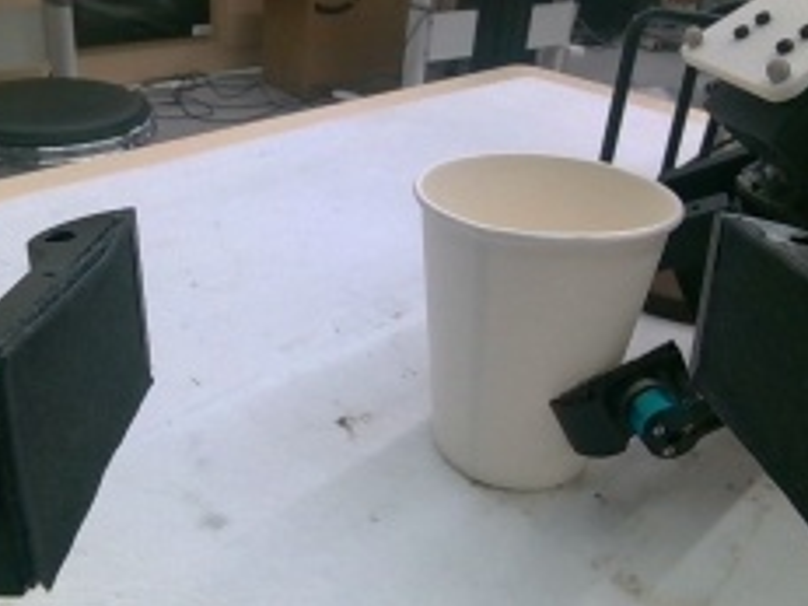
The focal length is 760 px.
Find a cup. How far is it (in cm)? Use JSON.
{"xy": [536, 327], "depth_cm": 21.3}
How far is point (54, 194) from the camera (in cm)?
41.6
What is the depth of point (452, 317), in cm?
22.7
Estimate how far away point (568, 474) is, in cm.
24.3
